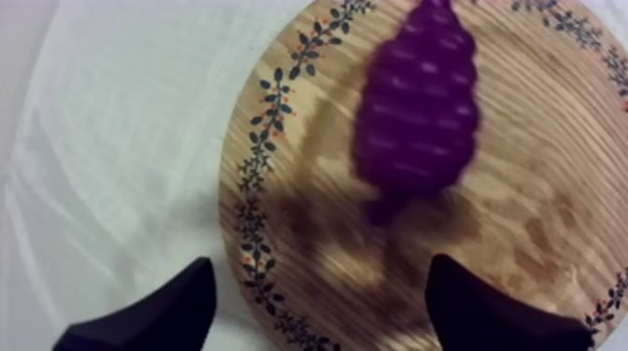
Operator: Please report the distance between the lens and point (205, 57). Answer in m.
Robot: 0.253m.
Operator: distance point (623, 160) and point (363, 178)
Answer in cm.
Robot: 19.4cm.
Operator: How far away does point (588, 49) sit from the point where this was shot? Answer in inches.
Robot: 7.3in.
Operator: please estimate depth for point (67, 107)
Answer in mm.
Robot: 286mm.
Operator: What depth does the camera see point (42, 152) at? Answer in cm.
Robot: 29.8cm.
